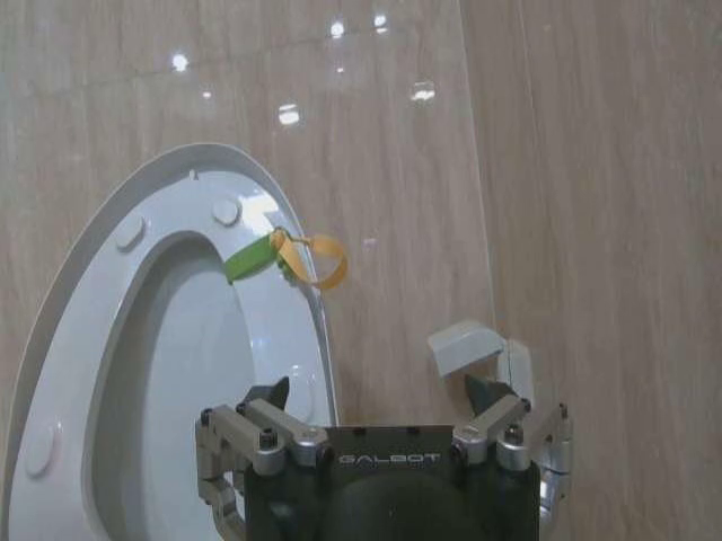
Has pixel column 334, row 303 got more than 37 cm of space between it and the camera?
yes
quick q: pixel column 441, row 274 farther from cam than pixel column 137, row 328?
yes
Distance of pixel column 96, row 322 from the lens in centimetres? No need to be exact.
44
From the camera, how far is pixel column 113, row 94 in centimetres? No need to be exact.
77
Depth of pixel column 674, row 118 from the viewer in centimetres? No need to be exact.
31
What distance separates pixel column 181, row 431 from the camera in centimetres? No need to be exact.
44
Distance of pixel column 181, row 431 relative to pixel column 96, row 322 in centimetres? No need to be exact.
14
